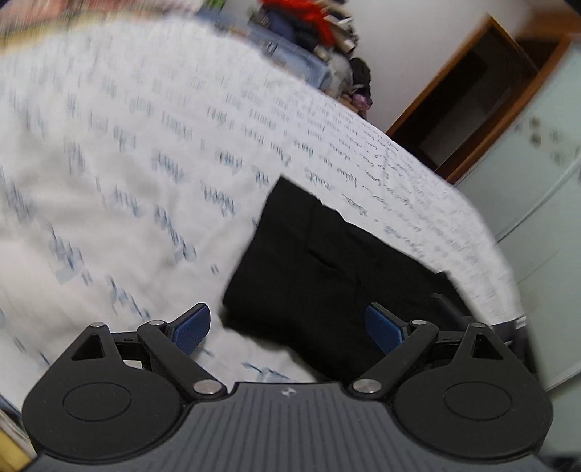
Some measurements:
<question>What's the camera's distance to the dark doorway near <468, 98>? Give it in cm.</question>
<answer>303.3 cm</answer>
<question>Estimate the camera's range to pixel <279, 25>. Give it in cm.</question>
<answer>156.7 cm</answer>
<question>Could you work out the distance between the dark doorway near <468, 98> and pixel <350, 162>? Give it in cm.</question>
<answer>419.2 cm</answer>
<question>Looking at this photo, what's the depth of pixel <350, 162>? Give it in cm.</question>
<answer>46.0 cm</answer>
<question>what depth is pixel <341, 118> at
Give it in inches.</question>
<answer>24.8 in</answer>
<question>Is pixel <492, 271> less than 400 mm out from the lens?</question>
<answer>No</answer>
